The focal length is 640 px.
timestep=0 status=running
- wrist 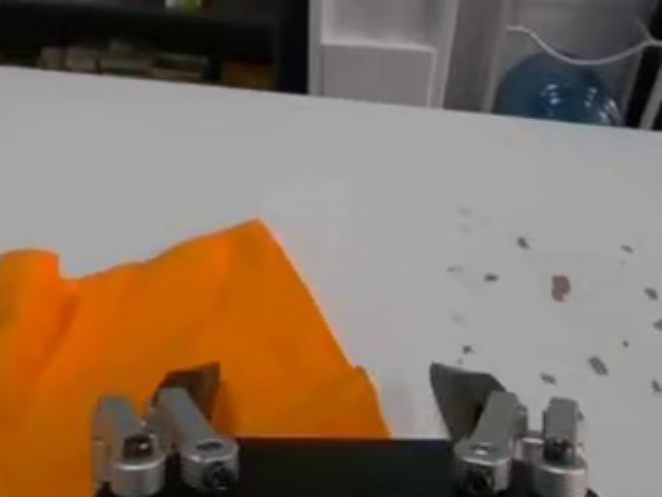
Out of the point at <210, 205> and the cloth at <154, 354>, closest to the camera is the cloth at <154, 354>.
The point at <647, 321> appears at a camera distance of 26.7 cm.
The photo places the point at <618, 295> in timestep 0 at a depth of 27.8 cm.
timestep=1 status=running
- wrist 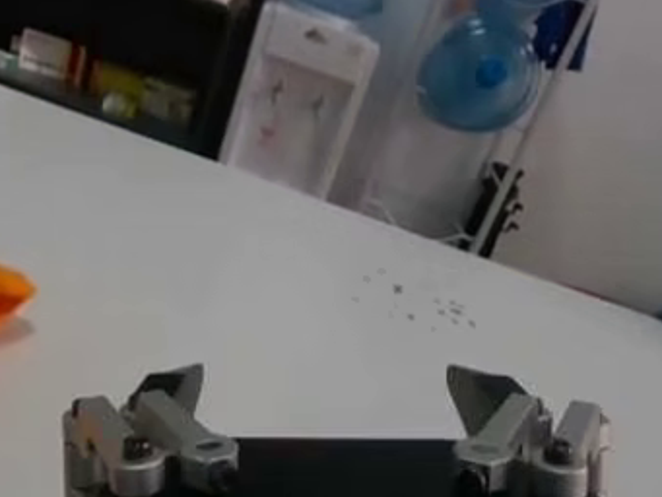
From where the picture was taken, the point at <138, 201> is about 54.0 cm away.
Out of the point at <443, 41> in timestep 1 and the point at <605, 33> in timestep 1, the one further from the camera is the point at <605, 33> in timestep 1.
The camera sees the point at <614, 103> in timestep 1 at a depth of 191.3 cm.
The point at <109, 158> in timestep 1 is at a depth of 59.7 cm.
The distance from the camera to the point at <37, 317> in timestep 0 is 24.3 cm.
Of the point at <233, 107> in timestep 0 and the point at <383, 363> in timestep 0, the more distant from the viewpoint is the point at <233, 107> in timestep 0.
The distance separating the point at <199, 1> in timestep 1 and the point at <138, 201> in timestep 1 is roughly 118.6 cm.
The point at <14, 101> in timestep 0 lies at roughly 39.7 cm from the camera.
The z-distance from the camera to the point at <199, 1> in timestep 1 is 156.1 cm.
